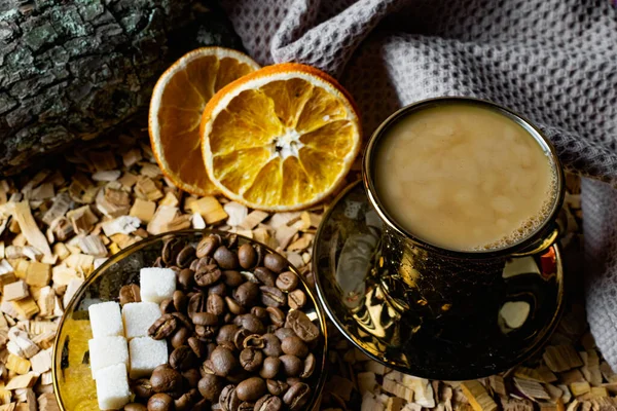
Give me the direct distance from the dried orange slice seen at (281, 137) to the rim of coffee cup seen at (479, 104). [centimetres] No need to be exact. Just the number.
11
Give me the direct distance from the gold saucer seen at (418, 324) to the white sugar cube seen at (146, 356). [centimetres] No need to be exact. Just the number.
11
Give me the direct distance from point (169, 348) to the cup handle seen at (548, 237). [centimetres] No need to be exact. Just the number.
16
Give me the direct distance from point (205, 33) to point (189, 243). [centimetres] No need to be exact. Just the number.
11
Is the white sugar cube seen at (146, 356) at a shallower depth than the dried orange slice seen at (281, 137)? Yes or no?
yes
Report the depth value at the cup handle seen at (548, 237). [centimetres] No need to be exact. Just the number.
39
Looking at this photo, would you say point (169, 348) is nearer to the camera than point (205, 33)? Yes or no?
yes
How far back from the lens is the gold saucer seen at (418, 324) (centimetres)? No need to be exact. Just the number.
42
